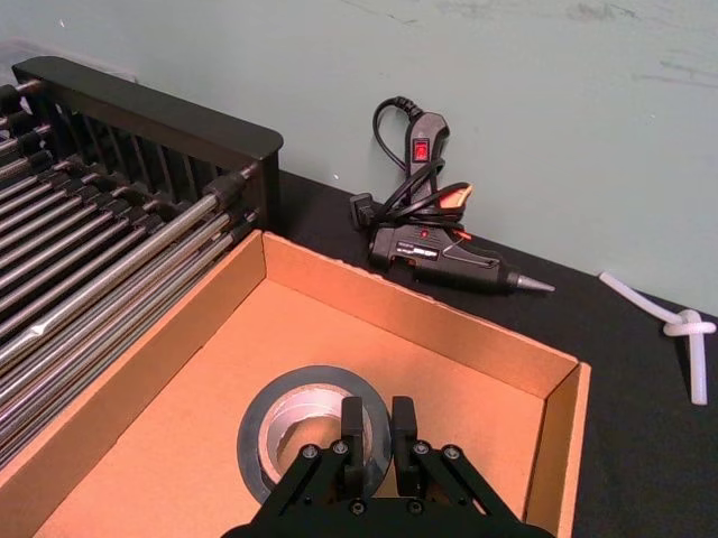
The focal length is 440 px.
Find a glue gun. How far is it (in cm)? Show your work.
Position in the image: (434, 242)
Edges: (369, 260), (472, 193)
Span in the image = √((472 − 369)² + (260 − 193)²) = 123 px
Physical span ≈ 8.2 cm
Distance = focal length × physical span / span in the image = 440 × 8.2 / 123 = 29.3 cm
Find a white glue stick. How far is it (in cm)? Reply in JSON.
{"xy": [687, 332], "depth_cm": 26.9}
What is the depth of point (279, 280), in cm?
29.2
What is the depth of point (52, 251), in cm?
28.3
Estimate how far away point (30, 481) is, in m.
0.17
